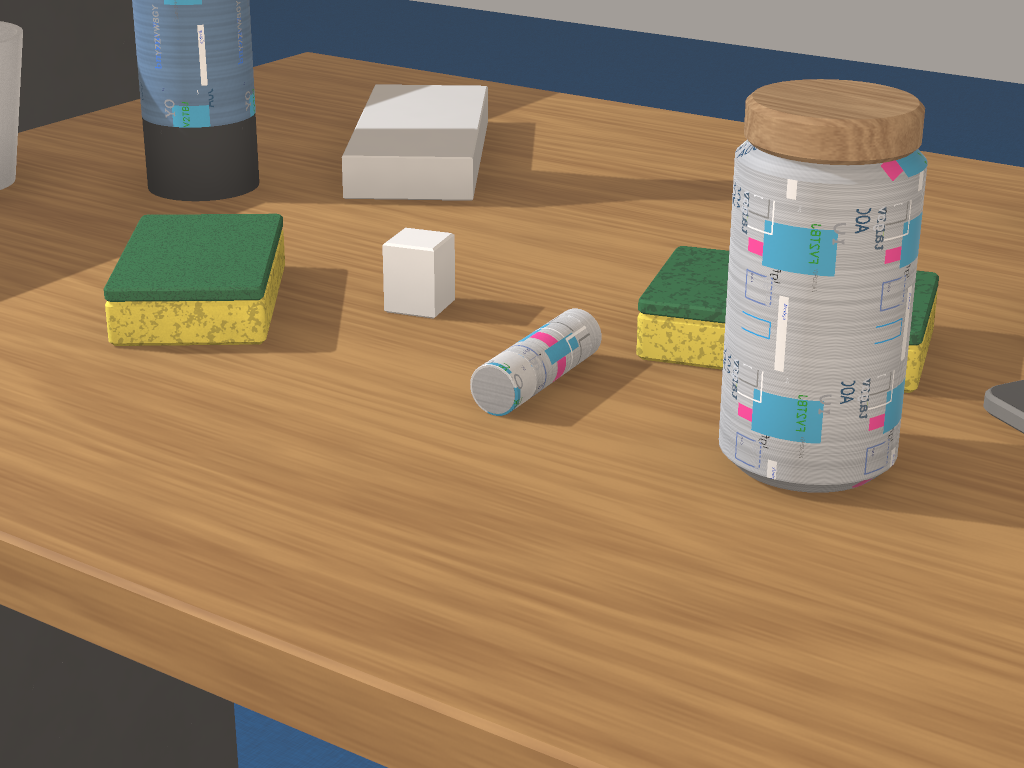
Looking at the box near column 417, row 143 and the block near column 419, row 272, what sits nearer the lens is the block.
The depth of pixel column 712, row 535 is 22.5 inches.
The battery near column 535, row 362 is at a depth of 26.1 inches.
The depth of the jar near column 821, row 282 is 22.2 inches.
